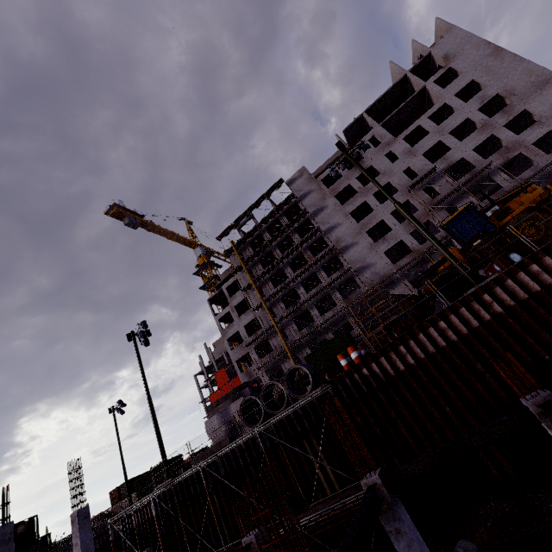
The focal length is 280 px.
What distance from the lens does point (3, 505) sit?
897 centimetres

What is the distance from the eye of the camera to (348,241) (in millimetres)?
39969

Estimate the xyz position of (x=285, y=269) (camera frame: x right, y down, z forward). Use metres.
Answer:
(1.45, -1.03, 44.06)

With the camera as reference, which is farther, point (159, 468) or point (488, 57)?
point (488, 57)

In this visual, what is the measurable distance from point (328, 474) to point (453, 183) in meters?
36.5

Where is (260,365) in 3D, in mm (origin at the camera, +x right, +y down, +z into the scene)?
(-2305, 13635, 42156)

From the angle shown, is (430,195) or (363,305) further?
(430,195)

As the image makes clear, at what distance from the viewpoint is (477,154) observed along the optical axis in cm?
3434

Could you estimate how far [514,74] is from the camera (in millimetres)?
34344

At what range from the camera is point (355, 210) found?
42.2 meters

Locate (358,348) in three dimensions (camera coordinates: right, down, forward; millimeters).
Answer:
(4239, 3751, 14203)

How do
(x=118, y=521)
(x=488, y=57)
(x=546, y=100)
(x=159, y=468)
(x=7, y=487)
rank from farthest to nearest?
(x=118, y=521) → (x=488, y=57) → (x=546, y=100) → (x=159, y=468) → (x=7, y=487)

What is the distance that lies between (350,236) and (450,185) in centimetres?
1367

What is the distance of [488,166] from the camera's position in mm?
33469

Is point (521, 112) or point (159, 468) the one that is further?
point (521, 112)

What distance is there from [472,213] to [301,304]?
86.3ft

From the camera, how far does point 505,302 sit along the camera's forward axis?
1115 cm

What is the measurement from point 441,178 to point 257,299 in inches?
1220

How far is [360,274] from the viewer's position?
1499 inches

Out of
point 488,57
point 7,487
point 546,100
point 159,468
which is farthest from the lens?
point 488,57

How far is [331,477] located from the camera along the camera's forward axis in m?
12.7

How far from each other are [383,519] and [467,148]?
41541mm

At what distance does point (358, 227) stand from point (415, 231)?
24.9 ft
